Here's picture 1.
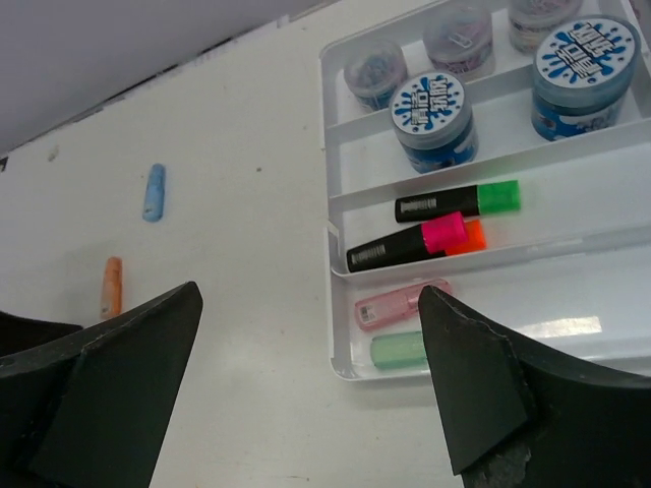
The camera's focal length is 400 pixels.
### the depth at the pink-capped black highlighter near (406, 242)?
13.0 inches

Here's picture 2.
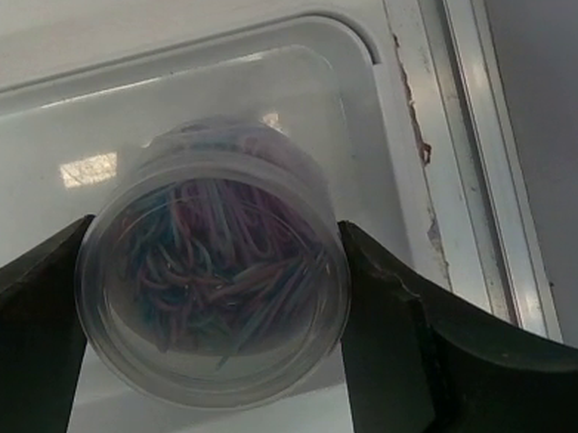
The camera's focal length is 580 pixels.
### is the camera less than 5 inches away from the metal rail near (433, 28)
No

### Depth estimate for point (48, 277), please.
4.2 inches

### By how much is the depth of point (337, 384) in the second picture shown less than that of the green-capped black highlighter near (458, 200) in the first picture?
5.2 inches

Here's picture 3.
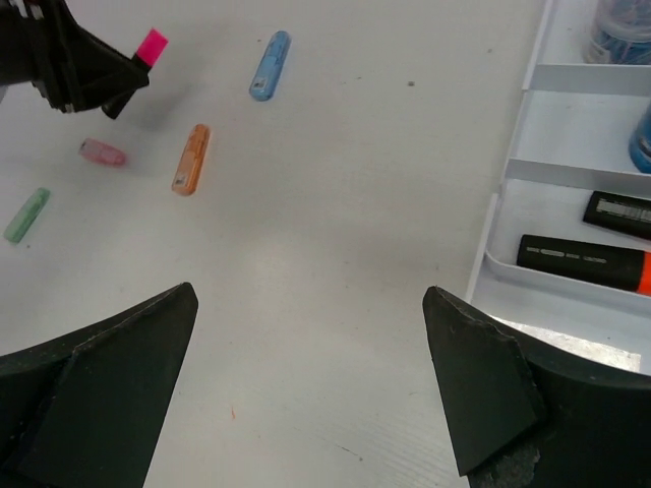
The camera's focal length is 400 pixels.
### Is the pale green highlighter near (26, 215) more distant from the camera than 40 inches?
No

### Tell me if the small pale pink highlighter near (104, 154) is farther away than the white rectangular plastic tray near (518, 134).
Yes

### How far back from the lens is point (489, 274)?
11.8 inches

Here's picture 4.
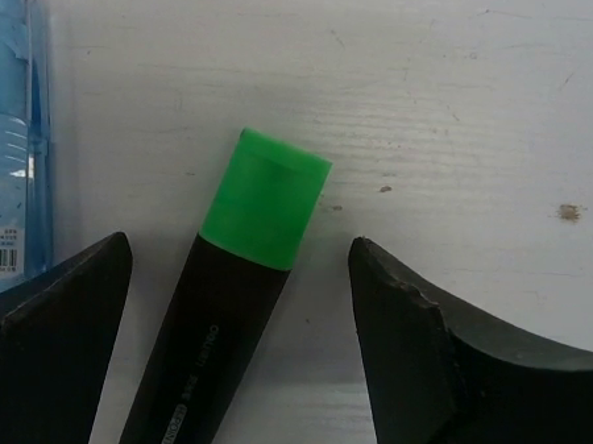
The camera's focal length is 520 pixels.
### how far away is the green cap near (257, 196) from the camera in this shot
5.3 inches

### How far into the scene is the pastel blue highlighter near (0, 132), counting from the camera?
5.1 inches

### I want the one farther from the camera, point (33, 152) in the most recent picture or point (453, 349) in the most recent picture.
Point (33, 152) in the most recent picture

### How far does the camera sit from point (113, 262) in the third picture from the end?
5.2 inches

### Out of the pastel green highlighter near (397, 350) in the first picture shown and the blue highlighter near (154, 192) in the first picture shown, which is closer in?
The pastel green highlighter

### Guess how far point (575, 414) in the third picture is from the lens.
2.4 inches

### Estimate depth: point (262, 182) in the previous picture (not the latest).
16.2 inches

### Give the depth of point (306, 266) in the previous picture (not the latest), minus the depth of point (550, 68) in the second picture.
6.0 inches

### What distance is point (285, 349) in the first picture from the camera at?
15.3 inches

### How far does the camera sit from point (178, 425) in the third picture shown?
14.6 inches

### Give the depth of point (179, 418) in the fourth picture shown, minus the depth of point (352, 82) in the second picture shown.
-1.4 inches

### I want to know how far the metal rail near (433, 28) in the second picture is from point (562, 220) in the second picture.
3.6 inches

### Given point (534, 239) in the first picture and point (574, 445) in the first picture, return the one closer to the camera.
Point (574, 445) in the first picture

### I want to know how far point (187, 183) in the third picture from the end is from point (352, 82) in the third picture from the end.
2.9 inches

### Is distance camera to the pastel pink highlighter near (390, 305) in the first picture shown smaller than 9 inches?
No

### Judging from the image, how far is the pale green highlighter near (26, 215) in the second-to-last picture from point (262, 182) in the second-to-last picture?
14.4 inches

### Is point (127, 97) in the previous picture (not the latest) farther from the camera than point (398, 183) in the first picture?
Yes

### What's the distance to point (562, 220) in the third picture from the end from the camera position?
9.2 inches

